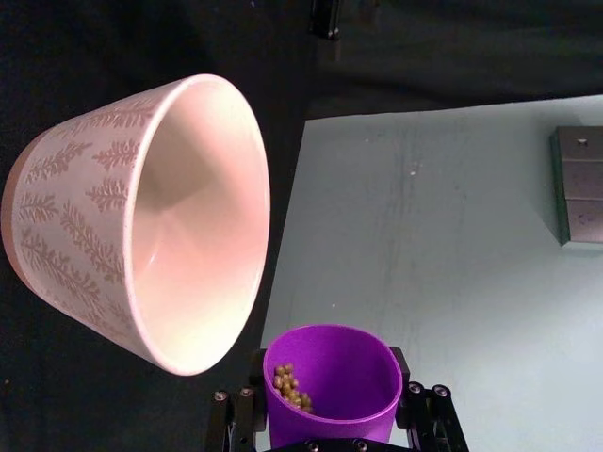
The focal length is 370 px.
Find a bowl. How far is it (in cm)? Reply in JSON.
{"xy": [142, 217], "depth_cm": 22.2}
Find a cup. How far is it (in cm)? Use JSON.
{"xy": [330, 377], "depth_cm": 16.2}
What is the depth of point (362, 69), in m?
0.838
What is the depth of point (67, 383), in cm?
19.6
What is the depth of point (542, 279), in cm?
70.2
